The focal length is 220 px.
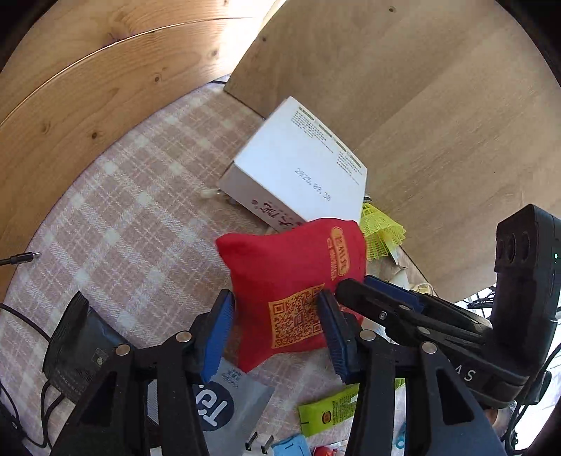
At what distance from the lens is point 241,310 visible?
4.54 inches

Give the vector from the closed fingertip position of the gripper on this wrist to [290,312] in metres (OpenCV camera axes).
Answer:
(0.008, 0.005, -0.019)

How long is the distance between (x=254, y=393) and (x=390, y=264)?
22.2 centimetres

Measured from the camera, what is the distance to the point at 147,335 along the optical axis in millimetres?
114

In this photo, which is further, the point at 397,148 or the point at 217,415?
the point at 397,148

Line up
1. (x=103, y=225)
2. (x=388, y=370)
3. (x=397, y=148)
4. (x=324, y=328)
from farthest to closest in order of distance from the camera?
(x=397, y=148)
(x=103, y=225)
(x=324, y=328)
(x=388, y=370)

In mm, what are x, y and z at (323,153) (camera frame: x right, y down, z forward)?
(41, -74, 177)

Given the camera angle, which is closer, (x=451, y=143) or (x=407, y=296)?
(x=407, y=296)

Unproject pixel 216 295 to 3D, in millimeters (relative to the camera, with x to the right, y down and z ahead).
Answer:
(-43, 41, 146)

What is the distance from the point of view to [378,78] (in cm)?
15.3

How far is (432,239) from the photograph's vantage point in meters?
0.252

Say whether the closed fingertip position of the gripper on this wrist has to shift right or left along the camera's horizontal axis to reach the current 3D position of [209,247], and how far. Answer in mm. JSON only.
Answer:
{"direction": "left", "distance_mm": 50}

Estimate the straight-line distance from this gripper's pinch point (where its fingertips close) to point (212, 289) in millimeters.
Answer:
49

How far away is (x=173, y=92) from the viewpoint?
16.8 cm

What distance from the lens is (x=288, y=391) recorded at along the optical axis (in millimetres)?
145

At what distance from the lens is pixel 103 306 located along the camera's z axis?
0.342 ft

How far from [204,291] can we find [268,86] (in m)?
0.218

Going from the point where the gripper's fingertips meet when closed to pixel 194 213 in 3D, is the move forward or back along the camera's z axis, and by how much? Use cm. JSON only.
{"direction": "forward", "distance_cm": 2.7}

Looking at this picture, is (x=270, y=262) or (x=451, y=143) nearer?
(x=270, y=262)

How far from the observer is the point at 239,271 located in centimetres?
10.6

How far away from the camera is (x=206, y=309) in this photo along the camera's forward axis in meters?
0.140

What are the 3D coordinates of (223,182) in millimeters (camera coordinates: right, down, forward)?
(-38, -39, 146)

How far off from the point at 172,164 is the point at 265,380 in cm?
19.0

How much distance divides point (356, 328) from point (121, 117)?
0.223 meters

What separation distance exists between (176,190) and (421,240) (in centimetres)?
31.0

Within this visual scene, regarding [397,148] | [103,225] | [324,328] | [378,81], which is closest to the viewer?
[324,328]

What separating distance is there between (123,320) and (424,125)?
31.7cm
